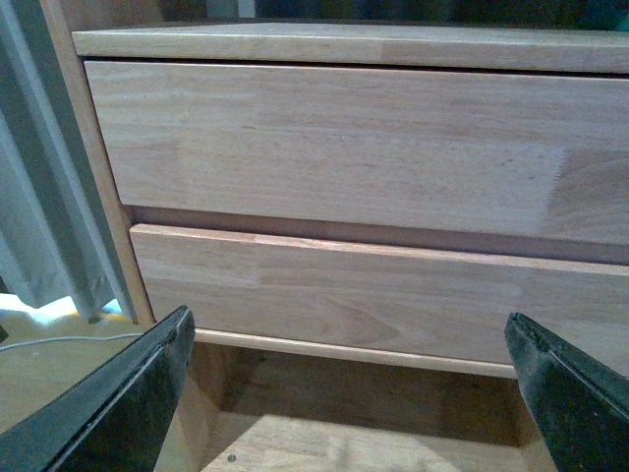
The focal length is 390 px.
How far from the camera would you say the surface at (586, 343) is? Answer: ~15 in
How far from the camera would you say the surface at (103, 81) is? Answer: ~13 in
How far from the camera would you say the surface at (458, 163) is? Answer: ~12 in
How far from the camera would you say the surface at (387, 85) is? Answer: ~11 in
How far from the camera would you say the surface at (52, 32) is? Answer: ~12 in
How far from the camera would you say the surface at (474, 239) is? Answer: ~14 in
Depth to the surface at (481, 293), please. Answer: ~15 in
